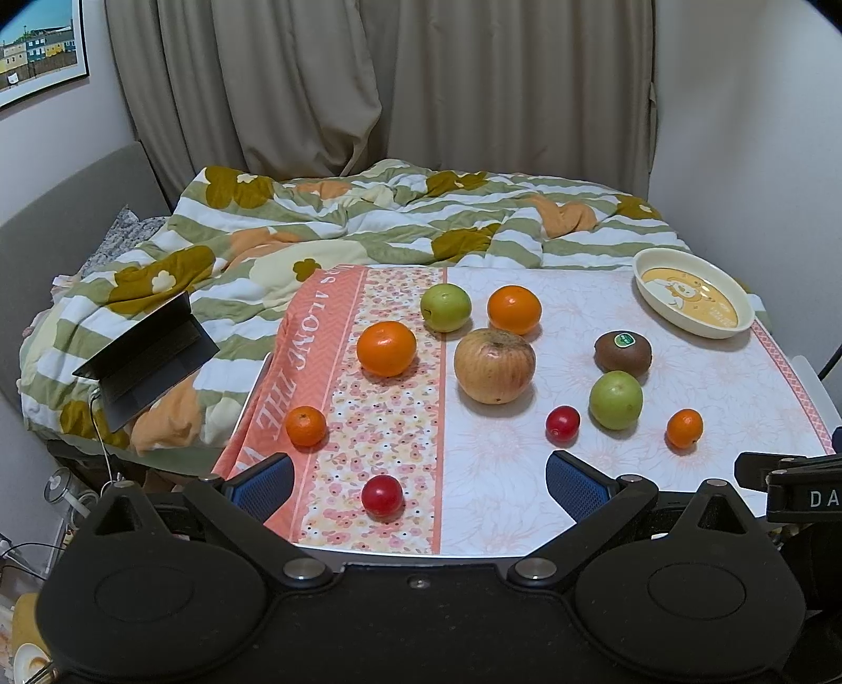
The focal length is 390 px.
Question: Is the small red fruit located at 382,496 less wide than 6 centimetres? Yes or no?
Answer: Yes.

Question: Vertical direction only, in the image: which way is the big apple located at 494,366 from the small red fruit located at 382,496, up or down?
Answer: Up.

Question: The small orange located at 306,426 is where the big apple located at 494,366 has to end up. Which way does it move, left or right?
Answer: Left.

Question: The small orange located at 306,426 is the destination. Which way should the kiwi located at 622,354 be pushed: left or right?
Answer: Left.

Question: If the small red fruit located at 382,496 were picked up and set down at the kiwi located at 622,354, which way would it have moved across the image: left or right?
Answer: Right.

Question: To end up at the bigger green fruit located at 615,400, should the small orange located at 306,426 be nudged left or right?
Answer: Right.

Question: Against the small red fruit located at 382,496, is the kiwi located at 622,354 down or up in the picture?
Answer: Up.

